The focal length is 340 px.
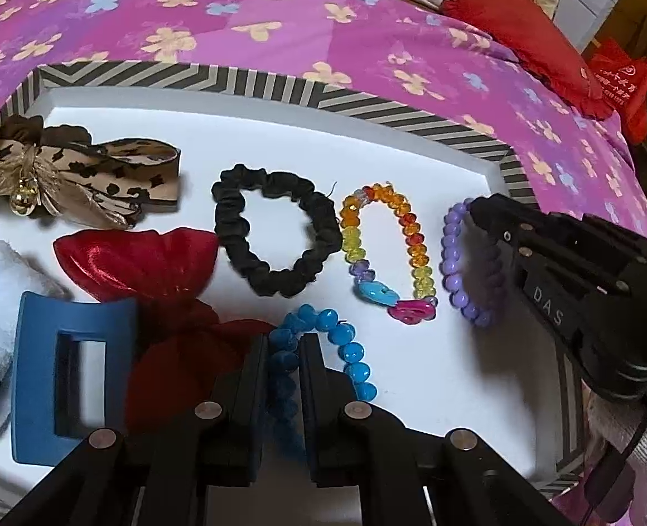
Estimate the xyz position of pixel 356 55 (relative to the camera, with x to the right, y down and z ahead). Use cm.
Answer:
(3.4, -18.5, 26.8)

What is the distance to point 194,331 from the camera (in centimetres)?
11.5

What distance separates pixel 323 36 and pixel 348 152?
0.140 meters

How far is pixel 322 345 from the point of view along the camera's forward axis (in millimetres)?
148

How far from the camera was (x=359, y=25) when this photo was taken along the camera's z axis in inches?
10.90

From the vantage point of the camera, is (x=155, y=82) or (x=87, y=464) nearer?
(x=87, y=464)

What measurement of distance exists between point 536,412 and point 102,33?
0.442 metres

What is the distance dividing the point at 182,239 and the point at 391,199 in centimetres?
11.7

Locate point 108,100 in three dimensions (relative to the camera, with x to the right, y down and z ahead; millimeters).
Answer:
(-129, -100, 162)

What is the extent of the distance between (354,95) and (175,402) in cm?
17.9

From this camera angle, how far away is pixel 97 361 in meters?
0.115

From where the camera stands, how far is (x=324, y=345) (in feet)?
0.485

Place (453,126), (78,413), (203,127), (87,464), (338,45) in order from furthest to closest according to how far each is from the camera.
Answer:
(338,45) > (453,126) > (203,127) > (78,413) > (87,464)

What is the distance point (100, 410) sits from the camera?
0.107 m

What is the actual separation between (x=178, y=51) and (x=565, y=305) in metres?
0.277

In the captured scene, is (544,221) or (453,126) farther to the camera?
(453,126)

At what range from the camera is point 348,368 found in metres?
0.144

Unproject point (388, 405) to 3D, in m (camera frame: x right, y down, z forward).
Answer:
(0.031, 0.065, 0.146)

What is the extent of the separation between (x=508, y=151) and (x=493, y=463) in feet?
0.732

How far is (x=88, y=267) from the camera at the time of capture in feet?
0.344

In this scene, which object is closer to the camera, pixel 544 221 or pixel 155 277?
pixel 155 277

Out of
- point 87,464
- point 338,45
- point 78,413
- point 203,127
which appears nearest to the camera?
point 87,464

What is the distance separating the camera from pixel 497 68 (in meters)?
0.399
